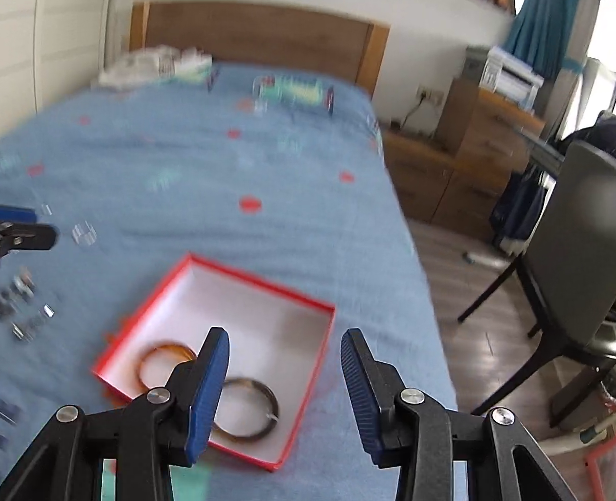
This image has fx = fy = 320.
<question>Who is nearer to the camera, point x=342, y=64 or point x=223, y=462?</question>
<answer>point x=223, y=462</answer>
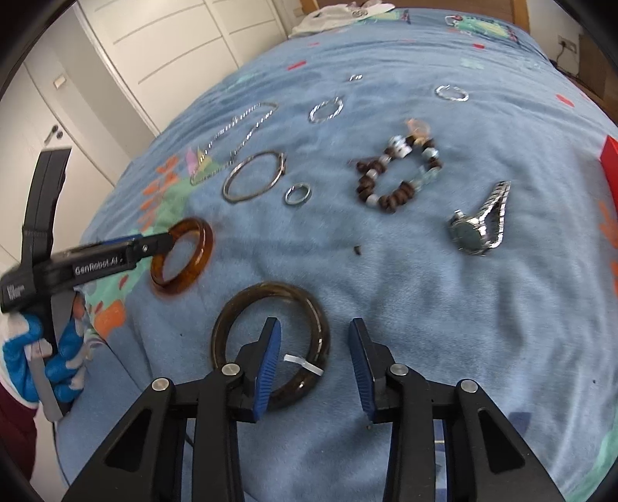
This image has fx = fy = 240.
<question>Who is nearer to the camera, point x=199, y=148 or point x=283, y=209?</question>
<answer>point x=283, y=209</answer>
